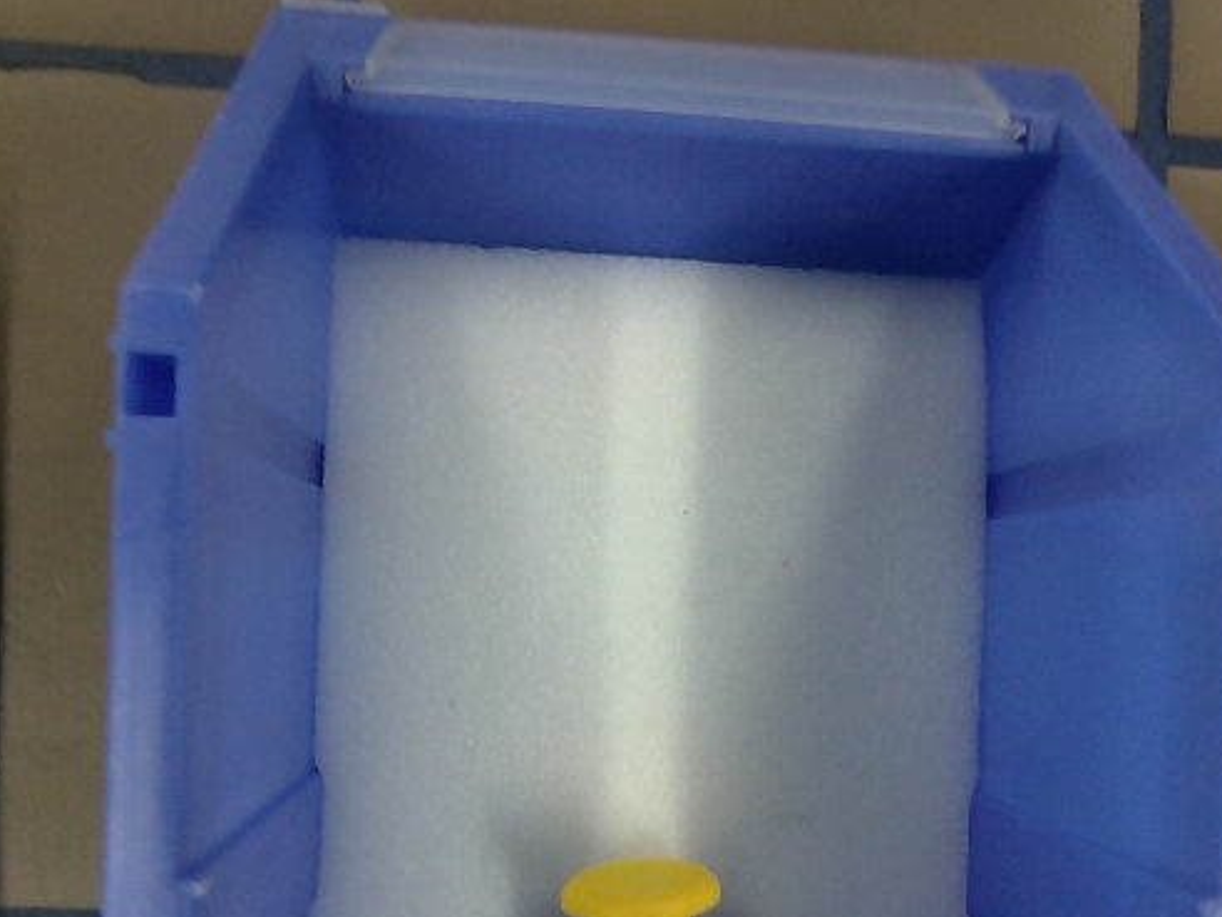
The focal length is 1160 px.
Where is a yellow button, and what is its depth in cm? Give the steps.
Location: (637, 900)
Edges: (562, 900), (719, 900)
Apparent span = 719 − 562 = 157 px
Actual span ≈ 3.8 cm
Distance from the camera = focal length × actual span ÷ apparent span = 1160 × 3.8 ÷ 157 = 28.1 cm
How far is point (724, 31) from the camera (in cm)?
33.8
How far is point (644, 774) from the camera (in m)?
0.302
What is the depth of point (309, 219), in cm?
26.7
